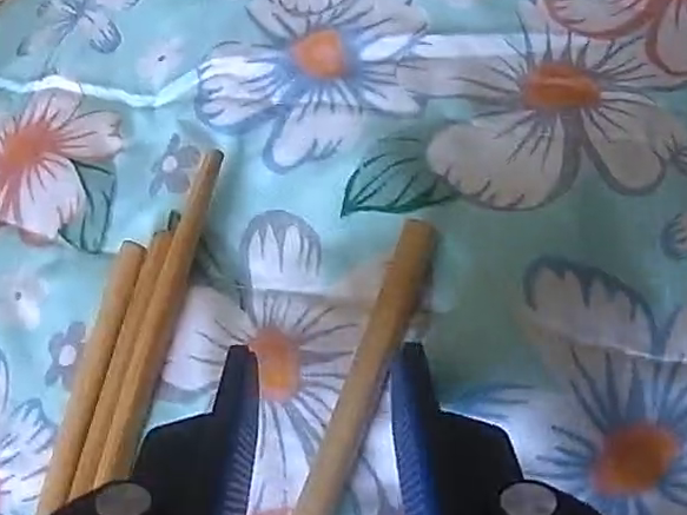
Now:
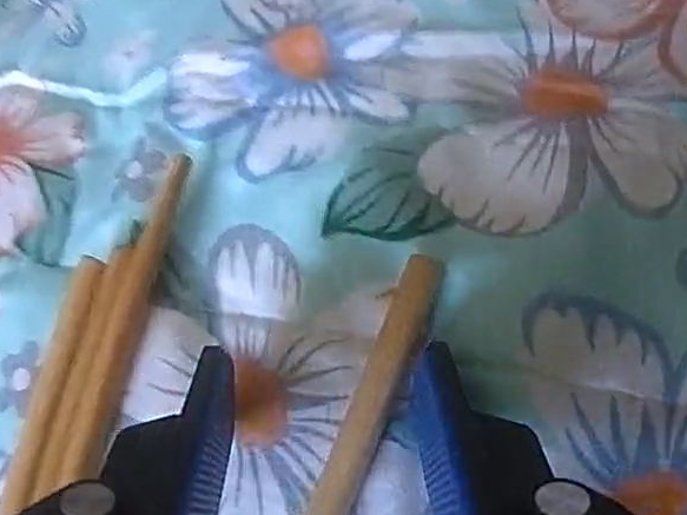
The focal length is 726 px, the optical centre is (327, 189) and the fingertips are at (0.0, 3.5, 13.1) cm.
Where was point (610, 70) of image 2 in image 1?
[602, 64]
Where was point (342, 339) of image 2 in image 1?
[352, 303]
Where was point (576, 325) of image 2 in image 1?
[573, 286]
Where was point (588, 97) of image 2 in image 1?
[582, 89]
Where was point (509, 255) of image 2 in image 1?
[509, 225]
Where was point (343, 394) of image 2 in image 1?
[348, 350]
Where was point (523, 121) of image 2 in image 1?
[523, 114]
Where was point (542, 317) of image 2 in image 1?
[542, 277]
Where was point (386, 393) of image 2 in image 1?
[385, 346]
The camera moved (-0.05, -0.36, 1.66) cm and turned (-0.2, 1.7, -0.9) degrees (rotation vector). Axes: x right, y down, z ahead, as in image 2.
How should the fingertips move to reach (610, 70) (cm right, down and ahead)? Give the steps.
Match in image 1: (602, 64)
Lens distortion: large, but it mostly cancels out here
With the camera's turn undone = (602, 64) rotated by (0.2, -1.7, 0.9) degrees = (580, 67)
Disparity in x = 580 − 610 = -30 px
Pixels from centre = 580 − 327 = 253 px
Depth = (focal length × move right − pixels from centre × move ahead) / disparity = (726 × (-0.05) − 253 × 1.66) / (-30) = (-36.3 − 419.98) / (-30) = -456.28 / (-30) = 15.2 cm
Right of the camera ≈ 6.3 cm
Down from the camera ≈ -2.7 cm
Offset = (right, down, depth) − fingertips = (6.3, -2.7, 15.2) − (0.0, 3.5, 13.1) = (6.3, -6.2, 2.1) cm
Between the fingers? no
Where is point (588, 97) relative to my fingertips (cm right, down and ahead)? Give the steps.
Match in image 1: (582, 89)
Lens distortion: large, but it mostly cancels out here
With the camera's turn undone = (582, 89) rotated by (0.2, -1.7, 0.9) degrees = (560, 91)
Disparity in x = 560 − 588 = -28 px
Pixels from centre = 560 − 327 = 233 px
Depth = (focal length × move right − pixels from centre × move ahead) / disparity = (726 × (-0.05) − 233 × 1.66) / (-28) = (-36.3 − 386.78) / (-28) = -423.08 / (-28) = 15.1 cm
Right of the camera ≈ 5.7 cm
Down from the camera ≈ -2.0 cm
Offset = (right, down, depth) − fingertips = (5.7, -2.0, 15.1) − (0.0, 3.5, 13.1) = (5.7, -5.5, 2.0) cm
Between the fingers? no
